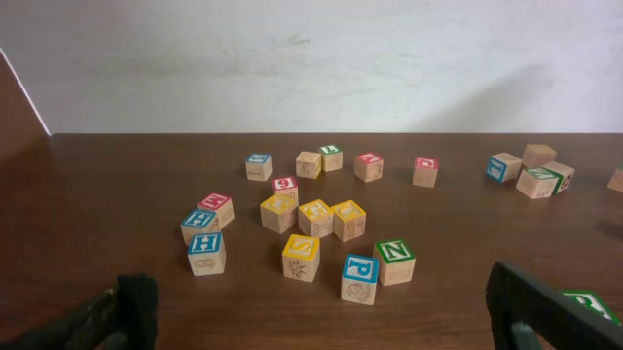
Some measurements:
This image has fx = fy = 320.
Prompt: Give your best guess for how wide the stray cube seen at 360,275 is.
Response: Looks like 1.1 inches.

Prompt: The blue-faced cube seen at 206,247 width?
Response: About 1.3 inches.

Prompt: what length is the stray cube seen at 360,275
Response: 1.6 inches or so.

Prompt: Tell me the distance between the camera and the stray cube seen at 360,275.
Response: The camera is 10.9 inches from the stray cube seen at 360,275.

